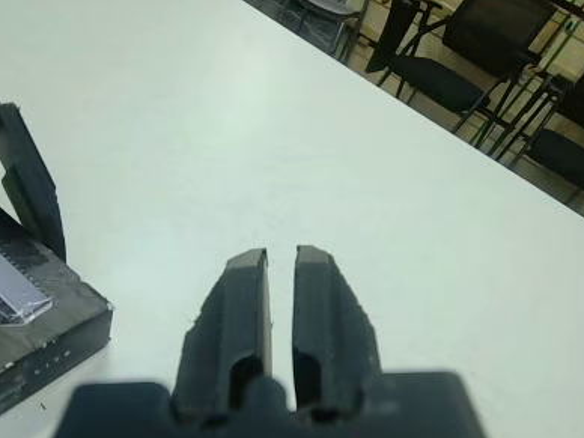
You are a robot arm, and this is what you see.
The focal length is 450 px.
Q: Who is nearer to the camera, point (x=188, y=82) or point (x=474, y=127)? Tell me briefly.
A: That would be point (x=188, y=82).
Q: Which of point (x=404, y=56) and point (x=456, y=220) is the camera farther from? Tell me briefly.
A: Farther: point (x=404, y=56)
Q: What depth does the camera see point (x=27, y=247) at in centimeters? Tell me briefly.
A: That's 18.6 centimetres.
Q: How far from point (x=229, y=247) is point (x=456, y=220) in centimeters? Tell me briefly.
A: About 23.8 centimetres.
